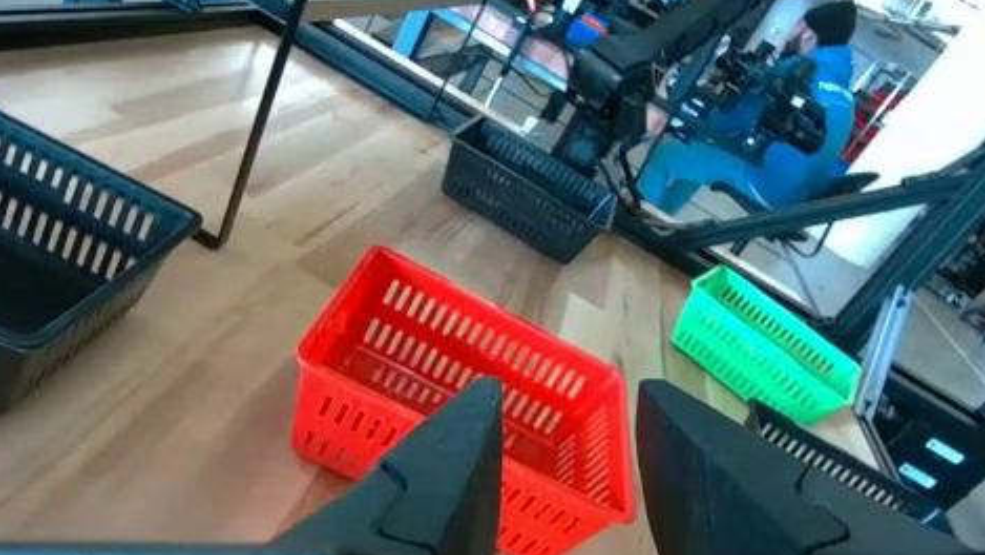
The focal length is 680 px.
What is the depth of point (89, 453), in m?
0.25
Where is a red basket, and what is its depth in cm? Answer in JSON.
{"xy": [410, 337], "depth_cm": 37.4}
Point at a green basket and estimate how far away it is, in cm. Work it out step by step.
Pixel: (740, 333)
Opposite edges: (690, 298), (834, 406)
Size in pixels = √((834 - 690)² + (406 - 298)²) = 180 px
Actual size ≈ 14.0 cm
Distance from the camera = focal length × actual size / size in pixels = 680 × 14.0 / 180 = 52.9 cm
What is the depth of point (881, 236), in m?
0.82
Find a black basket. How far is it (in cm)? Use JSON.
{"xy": [7, 244], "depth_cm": 30.5}
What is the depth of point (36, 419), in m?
0.25
